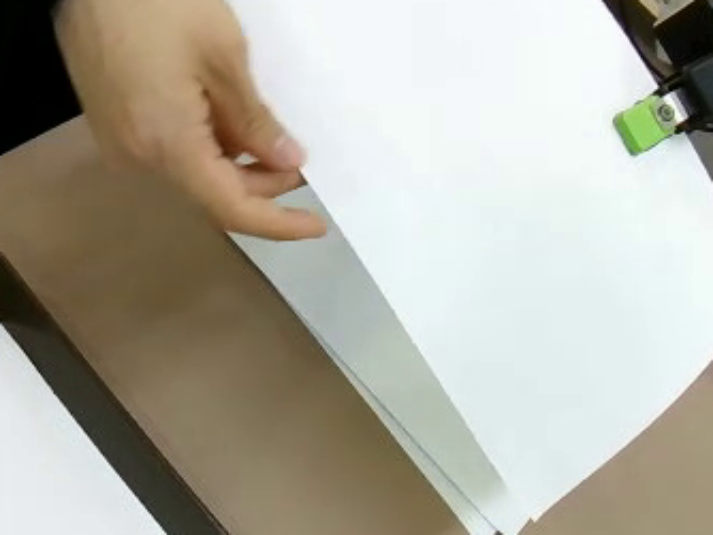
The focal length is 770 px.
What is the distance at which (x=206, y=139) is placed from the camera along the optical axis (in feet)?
0.988

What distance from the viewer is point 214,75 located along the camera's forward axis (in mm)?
300

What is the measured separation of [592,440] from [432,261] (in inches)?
4.87

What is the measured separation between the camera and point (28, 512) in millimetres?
348

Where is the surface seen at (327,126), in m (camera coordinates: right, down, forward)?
(-0.012, -0.061, 0.332)

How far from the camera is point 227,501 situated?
0.396 meters

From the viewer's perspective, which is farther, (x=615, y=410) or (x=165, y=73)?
(x=615, y=410)

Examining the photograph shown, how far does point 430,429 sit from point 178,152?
25.0 centimetres

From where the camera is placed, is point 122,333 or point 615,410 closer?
point 615,410

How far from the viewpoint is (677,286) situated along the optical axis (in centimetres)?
39.6

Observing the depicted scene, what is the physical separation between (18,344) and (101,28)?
188 mm

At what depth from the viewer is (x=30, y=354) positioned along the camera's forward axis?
387mm

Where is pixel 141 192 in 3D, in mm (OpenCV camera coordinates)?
(-134, -49, 471)

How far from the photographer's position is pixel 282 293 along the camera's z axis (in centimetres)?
47.3

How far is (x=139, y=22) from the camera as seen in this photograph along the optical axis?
289mm

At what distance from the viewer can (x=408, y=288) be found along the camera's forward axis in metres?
0.335

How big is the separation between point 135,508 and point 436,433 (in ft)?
0.623

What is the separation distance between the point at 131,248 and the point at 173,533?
174mm

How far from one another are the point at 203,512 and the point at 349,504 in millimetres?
95

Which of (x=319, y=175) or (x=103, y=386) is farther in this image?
(x=103, y=386)

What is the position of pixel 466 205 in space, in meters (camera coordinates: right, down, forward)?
(0.050, -0.029, 0.350)

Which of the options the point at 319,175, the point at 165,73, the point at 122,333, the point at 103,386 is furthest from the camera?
the point at 122,333

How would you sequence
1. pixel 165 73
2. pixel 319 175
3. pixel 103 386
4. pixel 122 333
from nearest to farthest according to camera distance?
pixel 165 73, pixel 319 175, pixel 103 386, pixel 122 333
